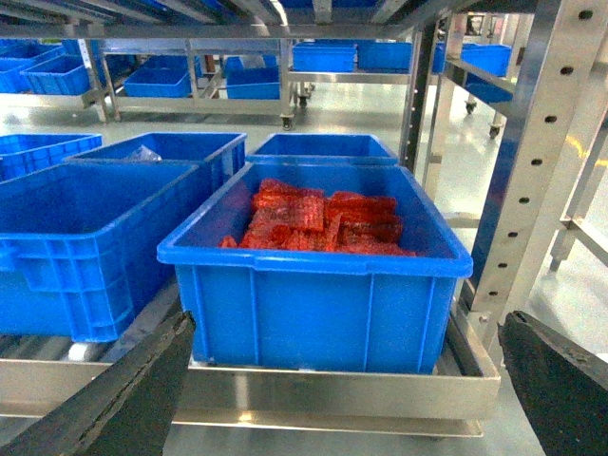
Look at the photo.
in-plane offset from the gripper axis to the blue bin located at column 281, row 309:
4.8cm left, 22.8cm down
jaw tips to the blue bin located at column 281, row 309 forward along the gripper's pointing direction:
26.7cm
